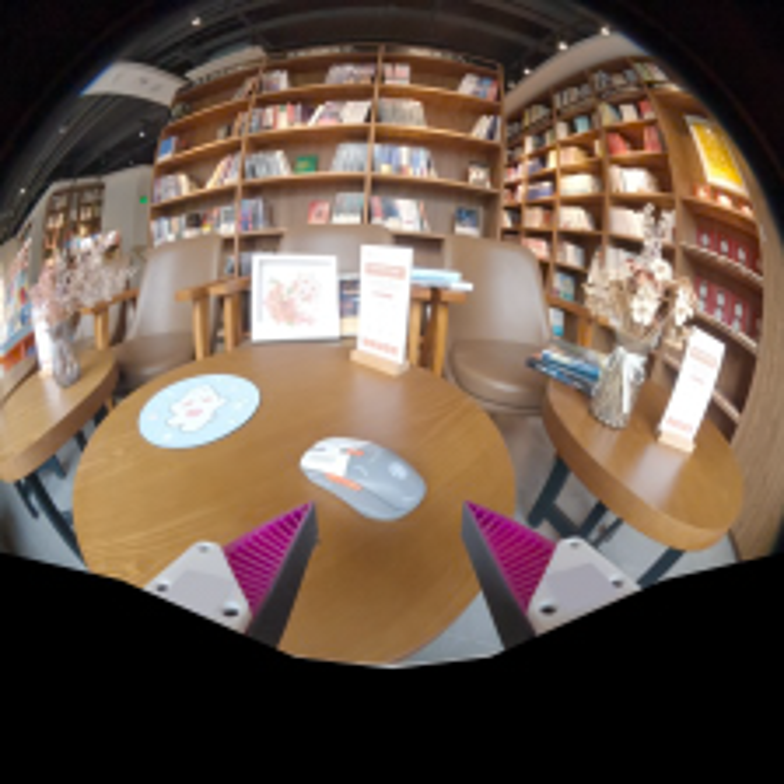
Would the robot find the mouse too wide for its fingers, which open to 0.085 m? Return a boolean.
False
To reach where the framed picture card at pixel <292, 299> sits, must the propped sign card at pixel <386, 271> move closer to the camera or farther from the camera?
Farther
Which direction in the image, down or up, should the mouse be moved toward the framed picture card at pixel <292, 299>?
Up
